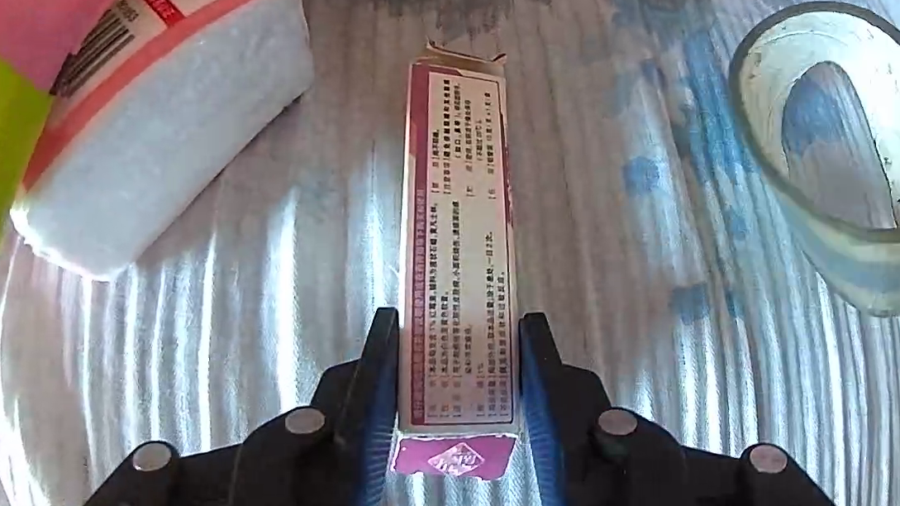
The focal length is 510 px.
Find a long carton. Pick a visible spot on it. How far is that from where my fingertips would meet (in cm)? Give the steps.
Where the fingertips would meet: pixel (454, 328), depth ≈ 13.1 cm
Long carton: pixel (459, 233), depth ≈ 11.7 cm
Ahead = object depth - fingertip depth = 11.7 - 13.1 = -1.4 cm
Right of the fingertips ≈ 0.1 cm
Down from the fingertips ≈ -2.6 cm
Distance = √(ahead² + right² + down²) = √((-1.4)² + 0.1² + (-2.6)²) = 3.0 cm
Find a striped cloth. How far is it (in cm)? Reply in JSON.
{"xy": [45, 423], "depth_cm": 9.5}
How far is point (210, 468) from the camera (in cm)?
6.8
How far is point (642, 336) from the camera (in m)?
0.130
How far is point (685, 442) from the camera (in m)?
0.120
